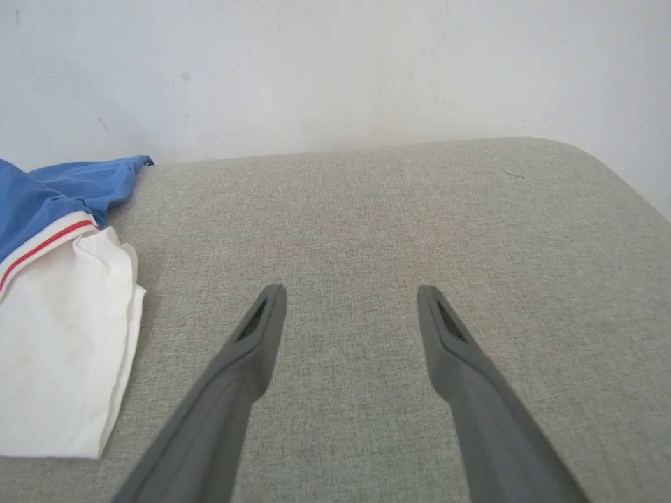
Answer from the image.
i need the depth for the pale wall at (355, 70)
about 40.3 cm
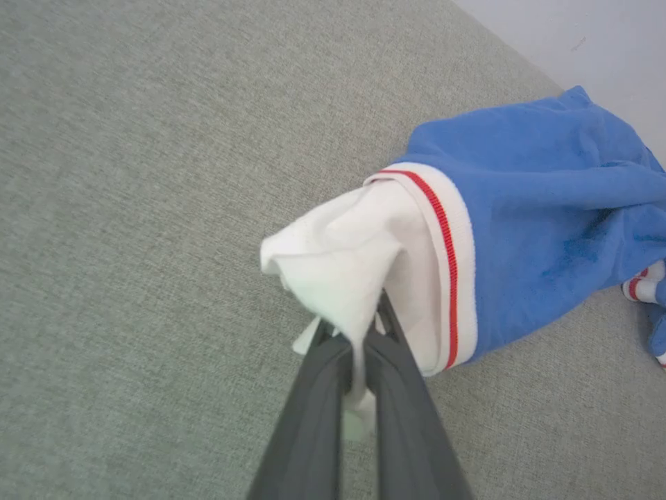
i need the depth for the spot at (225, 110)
about 16.5 cm
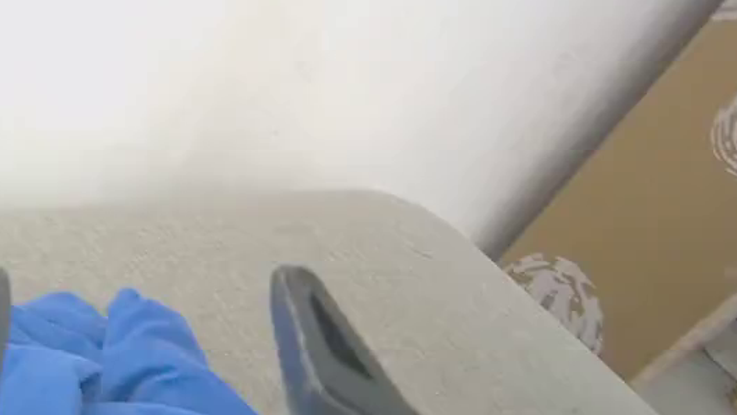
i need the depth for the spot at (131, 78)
about 52.5 cm
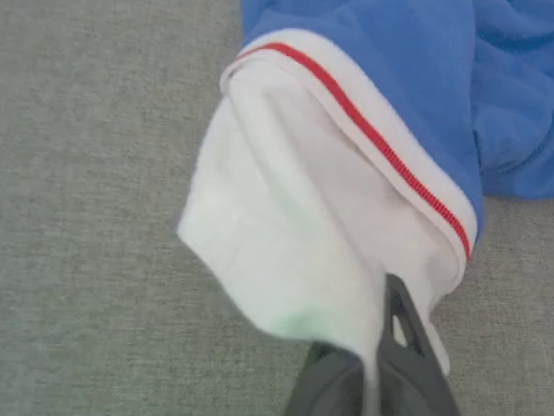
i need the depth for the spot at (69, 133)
about 17.0 cm
